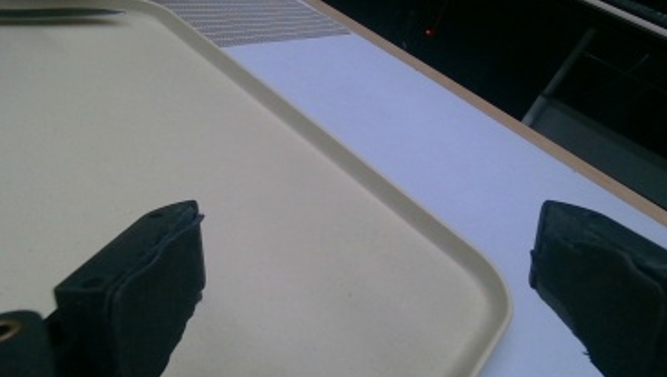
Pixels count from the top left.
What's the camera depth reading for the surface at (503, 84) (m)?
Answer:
about 1.647m
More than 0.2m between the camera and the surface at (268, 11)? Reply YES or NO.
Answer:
YES
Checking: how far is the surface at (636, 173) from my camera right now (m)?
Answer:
about 1.457m
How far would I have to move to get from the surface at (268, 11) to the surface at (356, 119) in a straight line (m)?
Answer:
about 0.222m
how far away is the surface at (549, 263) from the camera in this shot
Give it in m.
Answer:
about 0.084m
